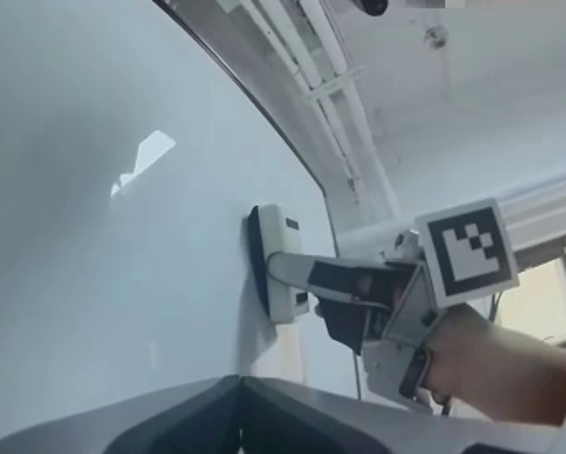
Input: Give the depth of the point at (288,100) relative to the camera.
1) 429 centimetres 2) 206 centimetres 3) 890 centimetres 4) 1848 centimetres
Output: 2
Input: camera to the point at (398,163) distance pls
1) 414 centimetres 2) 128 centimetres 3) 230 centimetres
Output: 3
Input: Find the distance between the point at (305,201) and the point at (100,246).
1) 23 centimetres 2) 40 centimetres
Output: 2
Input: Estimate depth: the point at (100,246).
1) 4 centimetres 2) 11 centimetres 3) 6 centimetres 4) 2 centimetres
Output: 2
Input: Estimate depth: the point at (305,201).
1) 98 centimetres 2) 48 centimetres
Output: 2
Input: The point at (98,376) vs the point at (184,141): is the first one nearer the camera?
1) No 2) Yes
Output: 2
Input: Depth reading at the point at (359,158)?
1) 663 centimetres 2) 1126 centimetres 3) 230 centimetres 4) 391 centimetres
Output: 3
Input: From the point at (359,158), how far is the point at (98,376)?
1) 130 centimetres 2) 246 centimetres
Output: 2
